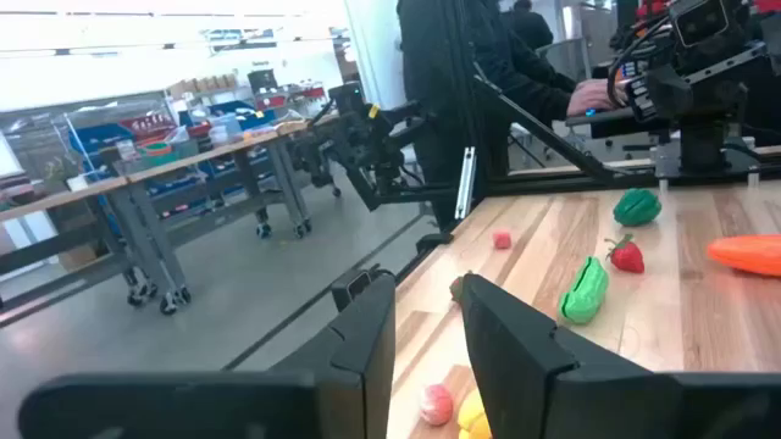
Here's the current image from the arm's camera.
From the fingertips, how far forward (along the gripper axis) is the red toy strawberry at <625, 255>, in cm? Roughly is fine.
30 cm

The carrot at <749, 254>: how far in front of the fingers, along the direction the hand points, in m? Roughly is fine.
0.25 m

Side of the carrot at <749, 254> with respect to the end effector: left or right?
Right

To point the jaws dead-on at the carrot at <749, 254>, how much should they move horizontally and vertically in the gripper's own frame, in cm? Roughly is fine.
Right: 33 cm, down: 10 cm

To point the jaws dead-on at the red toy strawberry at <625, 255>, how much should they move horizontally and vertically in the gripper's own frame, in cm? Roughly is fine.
Right: 25 cm, down: 13 cm

